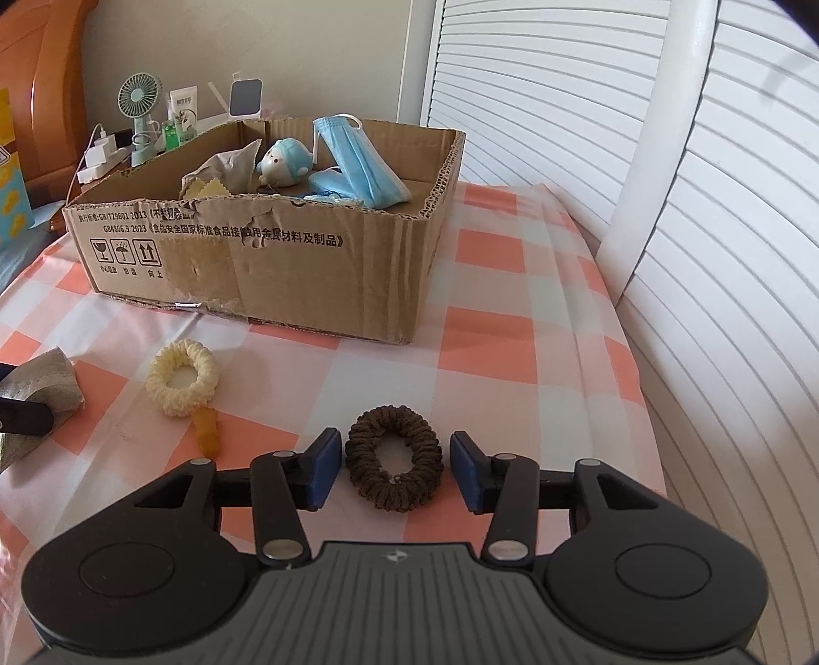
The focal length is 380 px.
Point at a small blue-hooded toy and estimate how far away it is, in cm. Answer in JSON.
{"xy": [285, 164], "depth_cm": 31.0}
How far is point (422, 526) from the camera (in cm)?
14.0
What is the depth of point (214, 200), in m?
0.159
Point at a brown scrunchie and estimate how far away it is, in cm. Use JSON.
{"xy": [402, 492], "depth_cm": 13.9}
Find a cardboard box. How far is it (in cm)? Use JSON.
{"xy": [257, 257], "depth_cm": 18.0}
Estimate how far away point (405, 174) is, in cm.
37.1
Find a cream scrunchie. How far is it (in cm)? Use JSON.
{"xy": [186, 352], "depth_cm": 18.5}
